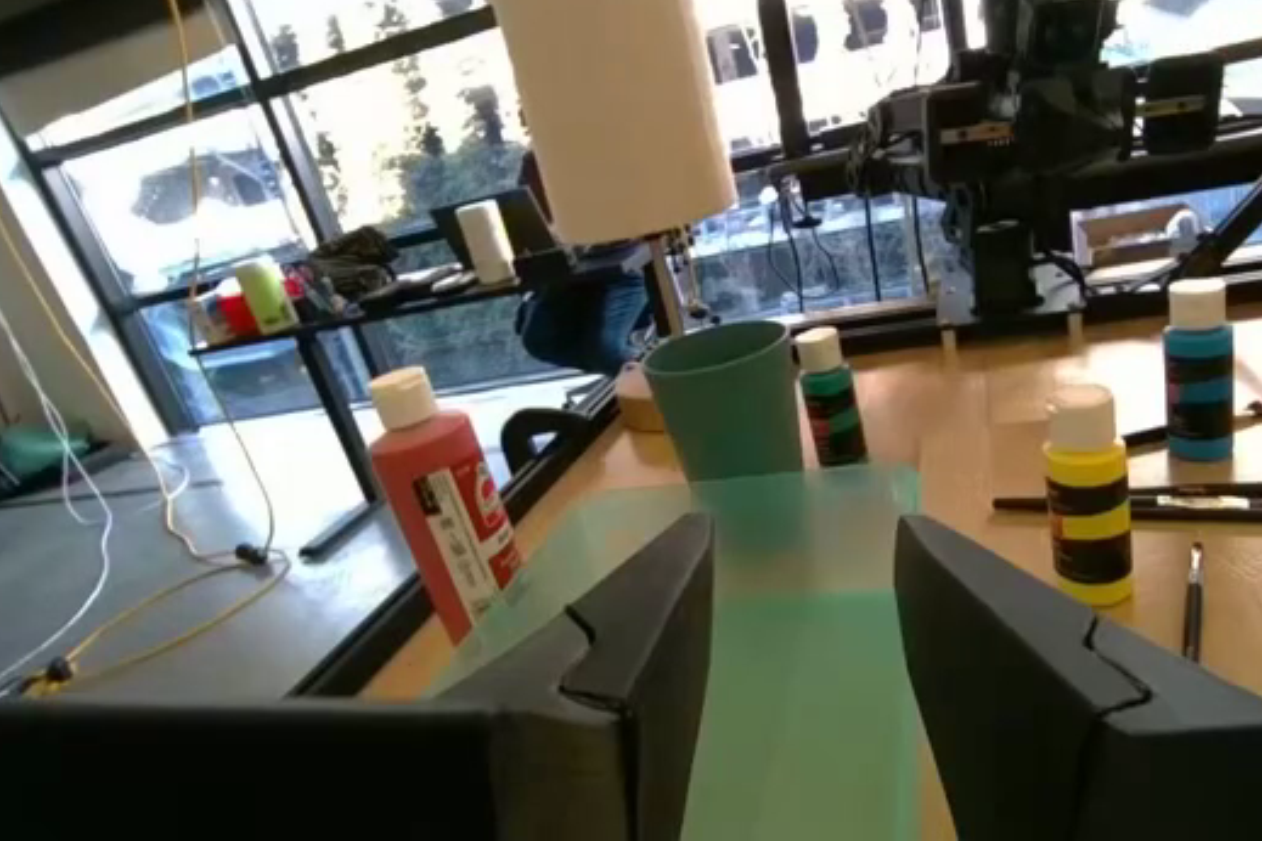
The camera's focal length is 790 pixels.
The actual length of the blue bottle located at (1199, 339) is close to 10.2 centimetres.
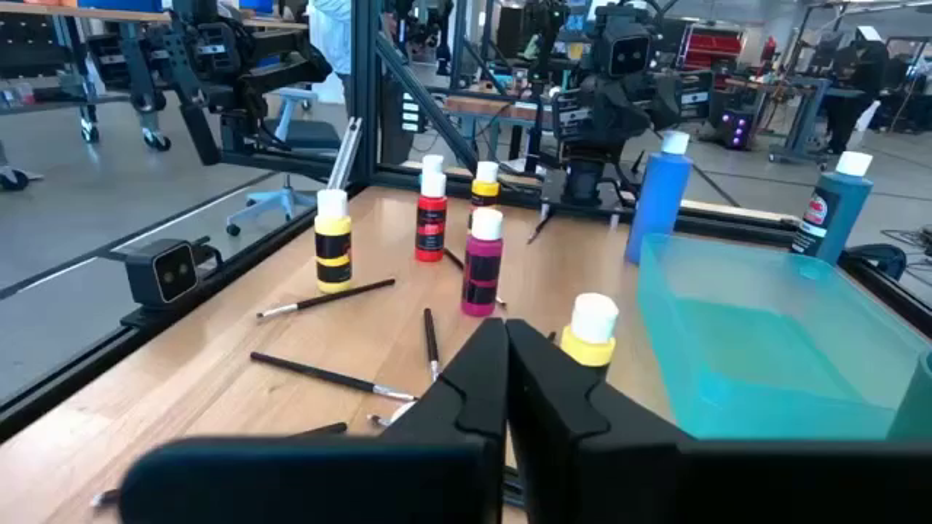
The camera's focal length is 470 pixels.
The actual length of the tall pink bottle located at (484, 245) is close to 10.5 centimetres.
